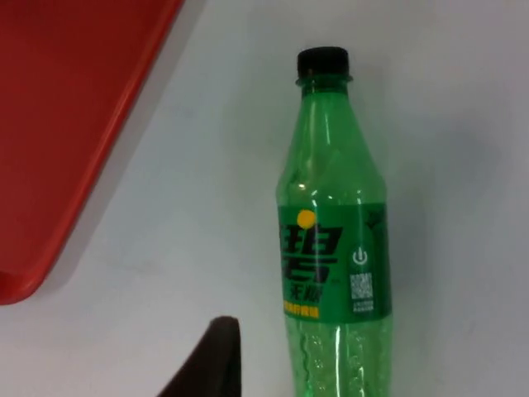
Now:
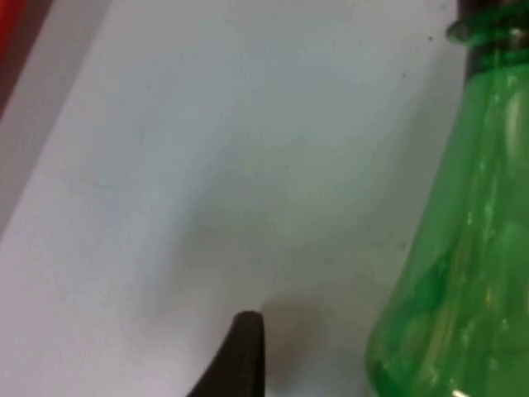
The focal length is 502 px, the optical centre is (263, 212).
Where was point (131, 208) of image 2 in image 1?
[201, 126]
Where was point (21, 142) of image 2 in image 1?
[162, 101]
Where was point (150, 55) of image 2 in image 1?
[210, 70]
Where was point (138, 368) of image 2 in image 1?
[203, 188]
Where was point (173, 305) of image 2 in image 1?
[217, 164]
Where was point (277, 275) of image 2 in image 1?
[256, 152]
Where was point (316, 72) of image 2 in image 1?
[271, 77]
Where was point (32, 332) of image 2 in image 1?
[162, 174]
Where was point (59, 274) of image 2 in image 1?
[173, 151]
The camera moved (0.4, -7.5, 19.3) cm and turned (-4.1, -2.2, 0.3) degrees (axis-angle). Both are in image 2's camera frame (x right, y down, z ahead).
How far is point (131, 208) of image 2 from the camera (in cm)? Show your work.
In image 1: (201, 126)
Lens distortion: small
Corrected for the turn = (201, 126) rotated by (4.1, 2.2, -0.3) degrees = (219, 89)
Shift in y = 89 - 208 = -119 px
Pixels from centre = 89 - 212 = -123 px
Depth = (focal length * move down - pixels from centre * move ahead) / shift = (502 * (-7.5) - (-123) * 19.3) / (-119) = (-3765 - (-2373.9)) / (-119) = -1391.1 / (-119) = 11.7 cm
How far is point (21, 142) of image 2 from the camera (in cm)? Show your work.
In image 1: (162, 101)
Lens distortion: small
Corrected for the turn = (162, 101) rotated by (4.1, 2.2, -0.3) degrees = (180, 64)
Shift in x = 180 - 21 = 159 px
Pixels from centre = 180 - 263 = -83 px
Depth = (focal length * move right - pixels from centre * move ahead) / shift = (502 * 0.4 - (-83) * 19.3) / 159 = (200.8 - (-1601.9)) / 159 = 1802.7 / 159 = 11.3 cm
